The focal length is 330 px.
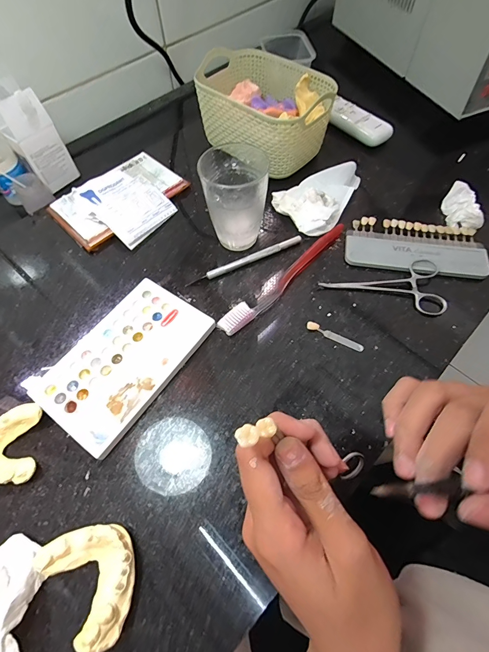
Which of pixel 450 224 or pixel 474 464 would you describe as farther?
pixel 450 224

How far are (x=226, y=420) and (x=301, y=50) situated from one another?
633mm

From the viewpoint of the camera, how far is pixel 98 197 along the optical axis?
0.39 metres

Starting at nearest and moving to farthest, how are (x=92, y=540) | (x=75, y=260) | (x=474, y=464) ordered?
1. (x=474, y=464)
2. (x=92, y=540)
3. (x=75, y=260)

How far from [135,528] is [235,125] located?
0.44 meters

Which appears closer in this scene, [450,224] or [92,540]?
[92,540]

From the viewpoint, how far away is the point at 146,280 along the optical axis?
0.34 metres

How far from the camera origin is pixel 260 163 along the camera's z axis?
16.54 inches

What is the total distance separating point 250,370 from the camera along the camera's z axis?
306 millimetres

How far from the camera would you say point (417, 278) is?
341 millimetres

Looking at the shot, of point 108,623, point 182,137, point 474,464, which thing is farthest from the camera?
point 182,137

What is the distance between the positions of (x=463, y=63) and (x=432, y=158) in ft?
0.63

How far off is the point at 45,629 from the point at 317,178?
0.48 m

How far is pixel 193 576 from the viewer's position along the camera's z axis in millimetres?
232

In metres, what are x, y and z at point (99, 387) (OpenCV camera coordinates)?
(-0.129, 0.054, 0.292)

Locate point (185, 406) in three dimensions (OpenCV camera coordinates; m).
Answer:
(-0.052, 0.072, 0.291)

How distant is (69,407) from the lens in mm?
283

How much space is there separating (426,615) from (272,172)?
1.446 feet

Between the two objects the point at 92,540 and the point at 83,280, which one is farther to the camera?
the point at 83,280

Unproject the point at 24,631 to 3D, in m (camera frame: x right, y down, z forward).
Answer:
(-0.146, 0.203, 0.218)

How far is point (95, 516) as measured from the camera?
251 millimetres

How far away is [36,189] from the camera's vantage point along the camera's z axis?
1.391 ft

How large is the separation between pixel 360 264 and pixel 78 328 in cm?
30.4
